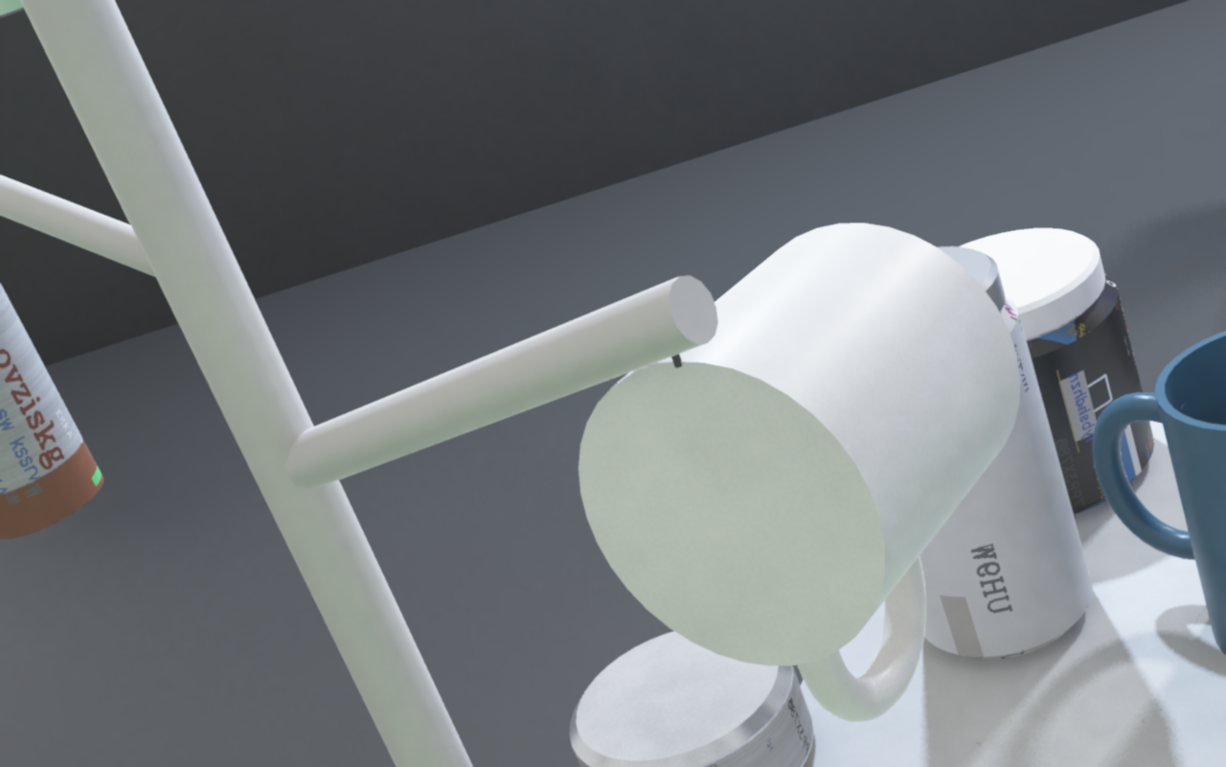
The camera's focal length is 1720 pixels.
direct distance the can near (691, 711)–the mug near (1191, 461): 0.19 m
direct distance pixel (1055, 559)–pixel (761, 761): 0.13 m
direct distance pixel (467, 392)–pixel (1084, 448): 0.38 m
